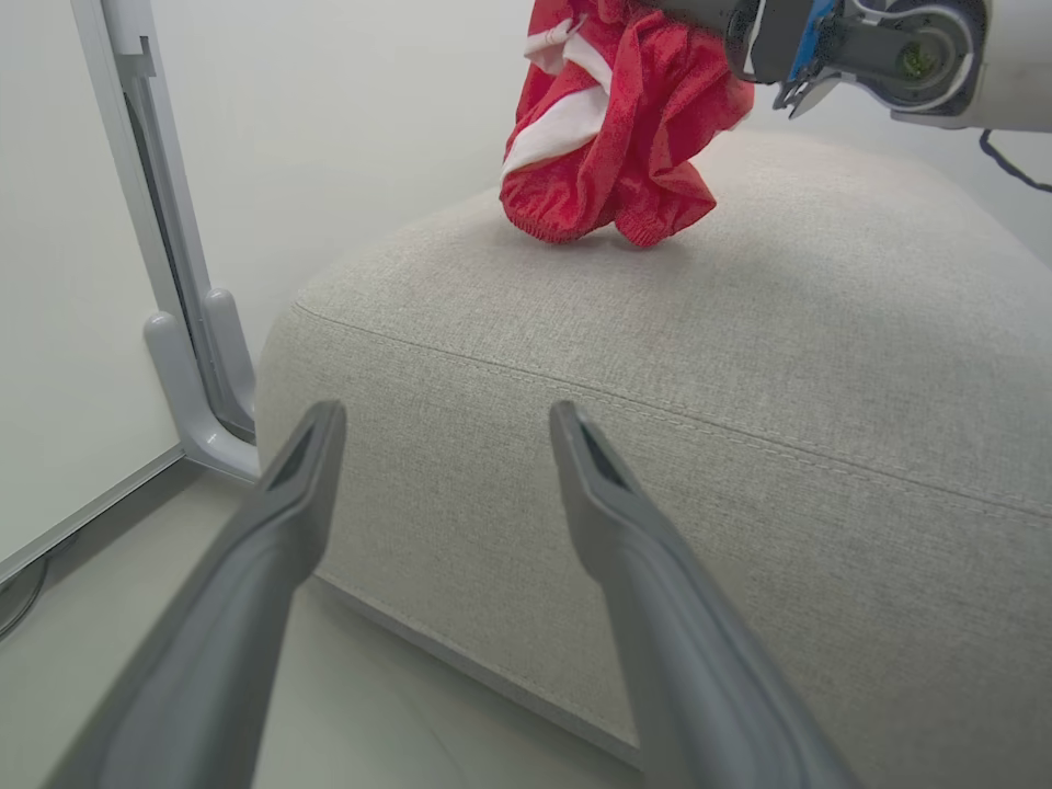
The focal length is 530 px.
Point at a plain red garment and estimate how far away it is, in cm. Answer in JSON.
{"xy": [618, 121], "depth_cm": 30.6}
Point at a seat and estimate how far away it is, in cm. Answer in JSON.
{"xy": [750, 363], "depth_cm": 25.7}
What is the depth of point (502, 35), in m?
1.052
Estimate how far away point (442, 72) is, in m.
0.913
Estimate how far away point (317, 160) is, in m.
0.715
